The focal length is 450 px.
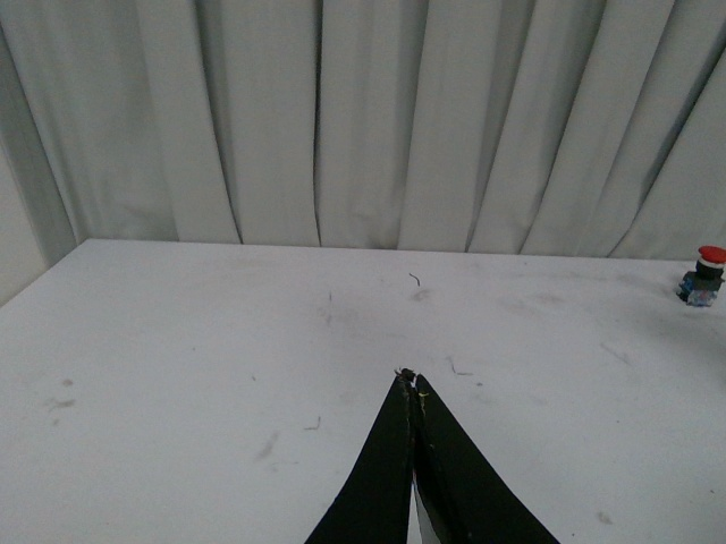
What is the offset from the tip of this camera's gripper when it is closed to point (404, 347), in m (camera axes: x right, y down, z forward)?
(0.038, 0.057, 0.412)

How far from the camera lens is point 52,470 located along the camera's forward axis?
0.362 meters

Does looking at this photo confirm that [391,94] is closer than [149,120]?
Yes

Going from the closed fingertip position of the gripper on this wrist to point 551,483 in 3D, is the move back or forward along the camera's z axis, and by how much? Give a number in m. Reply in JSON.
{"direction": "forward", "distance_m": 0.269}

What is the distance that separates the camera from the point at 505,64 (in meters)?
0.542

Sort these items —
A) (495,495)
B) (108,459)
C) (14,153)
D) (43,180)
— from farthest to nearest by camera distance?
(43,180), (14,153), (108,459), (495,495)

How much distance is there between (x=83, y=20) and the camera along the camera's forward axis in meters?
0.520

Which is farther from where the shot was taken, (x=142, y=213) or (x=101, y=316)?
(x=142, y=213)

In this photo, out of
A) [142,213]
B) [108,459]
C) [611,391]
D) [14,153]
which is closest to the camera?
[108,459]

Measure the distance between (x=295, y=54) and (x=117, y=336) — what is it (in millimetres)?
386

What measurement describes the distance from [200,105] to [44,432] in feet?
1.311

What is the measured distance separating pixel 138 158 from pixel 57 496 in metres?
0.448

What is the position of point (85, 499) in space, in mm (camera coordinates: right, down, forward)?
(-212, 169, 342)

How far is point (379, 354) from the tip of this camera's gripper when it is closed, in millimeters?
406

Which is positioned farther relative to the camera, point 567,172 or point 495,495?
point 567,172

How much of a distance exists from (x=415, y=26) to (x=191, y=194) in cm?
37.3

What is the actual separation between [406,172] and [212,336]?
33.3 centimetres

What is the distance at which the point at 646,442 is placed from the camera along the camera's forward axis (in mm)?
412

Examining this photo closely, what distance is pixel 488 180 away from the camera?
2.060 feet

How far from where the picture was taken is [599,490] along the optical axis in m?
0.367

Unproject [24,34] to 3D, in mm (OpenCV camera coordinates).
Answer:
(-399, -287, 529)

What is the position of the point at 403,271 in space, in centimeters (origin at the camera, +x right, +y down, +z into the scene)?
(5.8, -1.0, 65.7)

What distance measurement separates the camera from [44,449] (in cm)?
37.9

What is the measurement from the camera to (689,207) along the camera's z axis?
2.124 feet

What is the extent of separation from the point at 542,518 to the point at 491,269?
38.9cm

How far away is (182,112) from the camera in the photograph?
0.570 m

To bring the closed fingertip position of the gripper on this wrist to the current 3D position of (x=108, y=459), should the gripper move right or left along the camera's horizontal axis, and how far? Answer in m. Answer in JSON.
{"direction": "left", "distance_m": 0.221}
